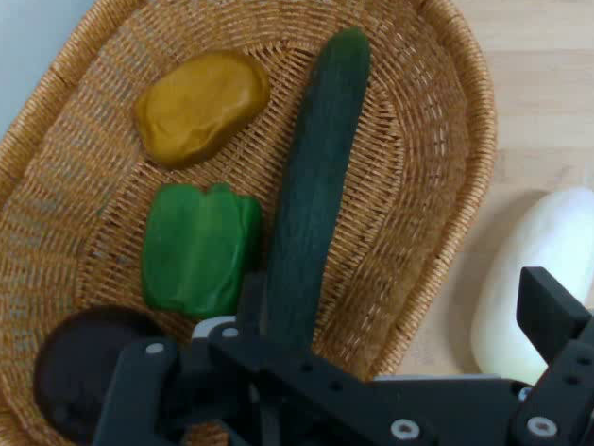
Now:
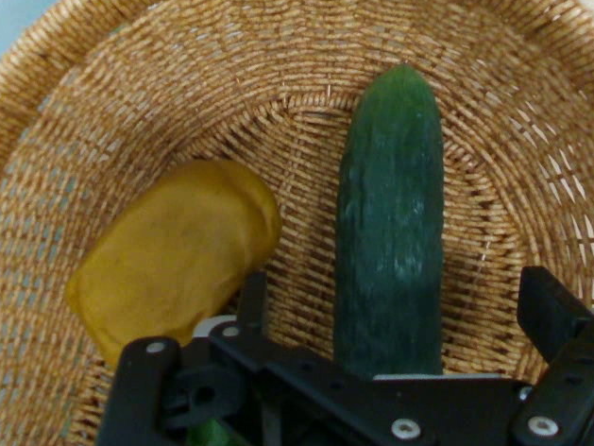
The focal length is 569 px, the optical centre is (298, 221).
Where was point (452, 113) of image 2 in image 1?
[379, 65]
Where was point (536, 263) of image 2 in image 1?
[410, 154]
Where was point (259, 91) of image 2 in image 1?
[271, 32]
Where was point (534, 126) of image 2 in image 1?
[422, 76]
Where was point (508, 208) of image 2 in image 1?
[401, 122]
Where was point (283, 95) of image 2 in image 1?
[285, 38]
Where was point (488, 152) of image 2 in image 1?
[396, 90]
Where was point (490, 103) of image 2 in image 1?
[400, 60]
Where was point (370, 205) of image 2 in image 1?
[322, 88]
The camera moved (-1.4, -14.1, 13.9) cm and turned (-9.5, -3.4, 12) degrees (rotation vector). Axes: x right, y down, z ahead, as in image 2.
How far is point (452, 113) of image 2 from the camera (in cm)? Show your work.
Match in image 1: (379, 65)
Lens distortion: small
With the camera's turn undone = (379, 65) rotated by (9.5, 3.4, -12) degrees = (373, -62)
Parallax in y = -62 − 113 = -175 px
Pixels from centre = -62 − 221 = -283 px
Depth = (focal length × move down − pixels from centre × move ahead) / parallax = (569 × (-14.1) − (-283) × 13.9) / (-175) = (-8022.9 − (-3933.7)) / (-175) = -4089.2 / (-175) = 23.4 cm
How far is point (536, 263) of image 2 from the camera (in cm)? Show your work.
Match in image 1: (410, 154)
Lens distortion: small
With the camera's turn undone = (410, 154) rotated by (9.5, 3.4, -12) degrees = (423, 28)
Parallax in y = 28 − 263 = -235 px
Pixels from centre = 28 − 221 = -193 px
Depth = (focal length × move down − pixels from centre × move ahead) / parallax = (569 × (-14.1) − (-193) × 13.9) / (-235) = (-8022.9 − (-2682.7)) / (-235) = -5340.2 / (-235) = 22.7 cm
